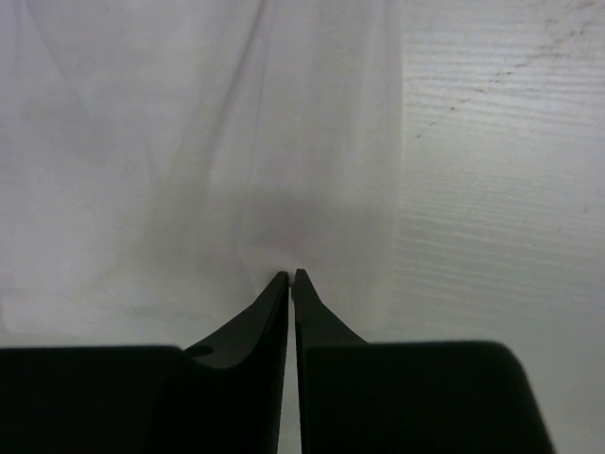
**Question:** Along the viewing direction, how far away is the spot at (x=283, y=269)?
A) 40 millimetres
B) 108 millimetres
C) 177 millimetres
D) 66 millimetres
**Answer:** C

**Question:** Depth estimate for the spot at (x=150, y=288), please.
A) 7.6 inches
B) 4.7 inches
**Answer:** A

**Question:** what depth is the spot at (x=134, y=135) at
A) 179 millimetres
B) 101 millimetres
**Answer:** A

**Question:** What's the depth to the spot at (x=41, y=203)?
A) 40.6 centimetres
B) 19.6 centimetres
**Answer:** B

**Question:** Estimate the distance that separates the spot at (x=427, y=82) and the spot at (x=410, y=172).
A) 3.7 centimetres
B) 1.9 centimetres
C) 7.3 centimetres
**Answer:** A

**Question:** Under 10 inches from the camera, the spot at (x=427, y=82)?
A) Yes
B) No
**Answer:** A

